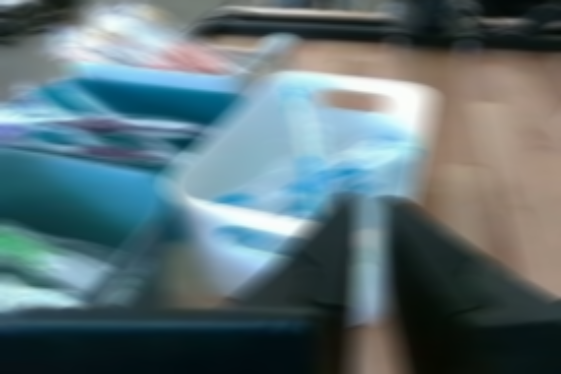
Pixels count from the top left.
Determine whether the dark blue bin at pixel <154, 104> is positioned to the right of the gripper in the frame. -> no
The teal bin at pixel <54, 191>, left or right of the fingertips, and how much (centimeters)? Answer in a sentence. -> To line the gripper up with the teal bin at pixel <54, 191>, it needs to move 18.8 cm left.
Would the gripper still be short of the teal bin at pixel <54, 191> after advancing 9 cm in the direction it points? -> yes
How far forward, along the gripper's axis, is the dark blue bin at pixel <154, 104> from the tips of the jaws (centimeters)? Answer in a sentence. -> For the fingertips to be even with the dark blue bin at pixel <154, 104>, the arm must advance 31.4 cm.
